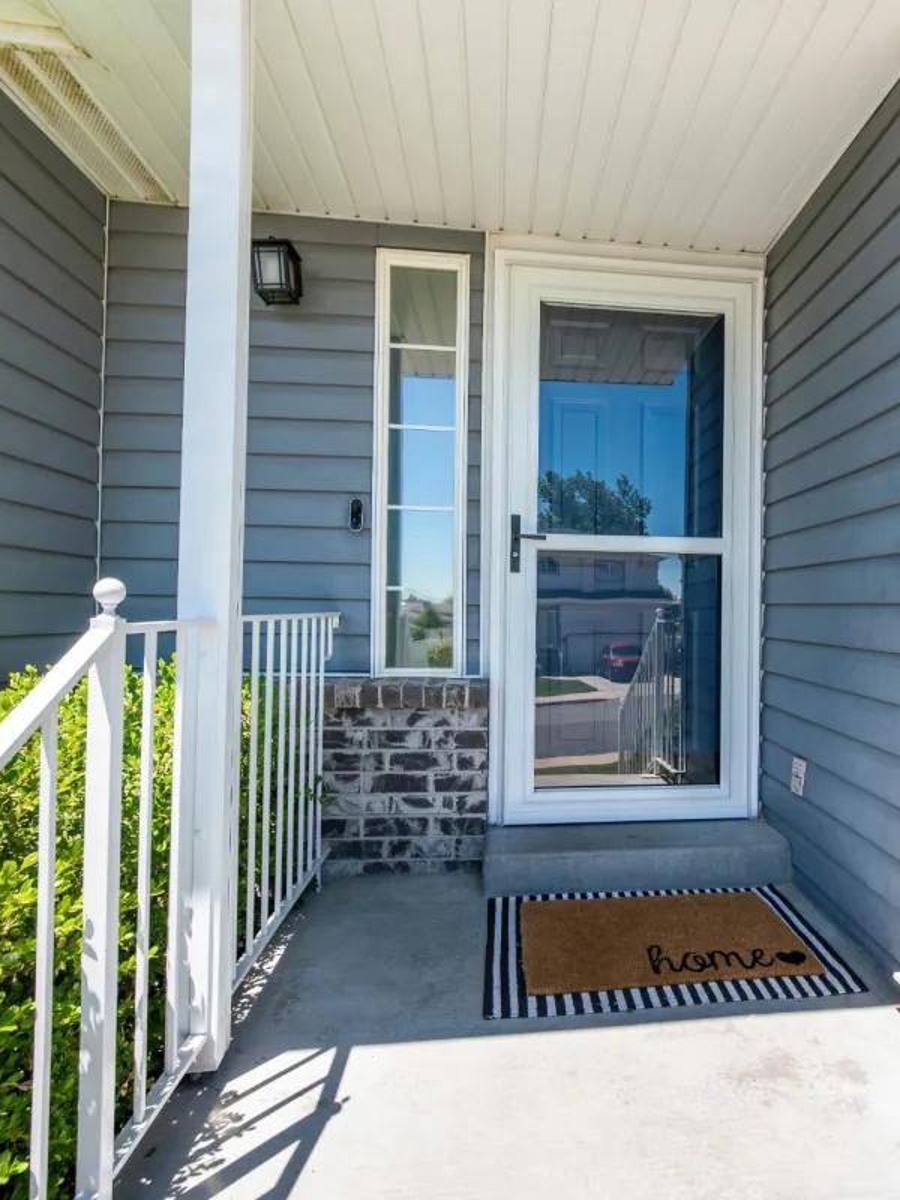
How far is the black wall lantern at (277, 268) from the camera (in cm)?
242.6
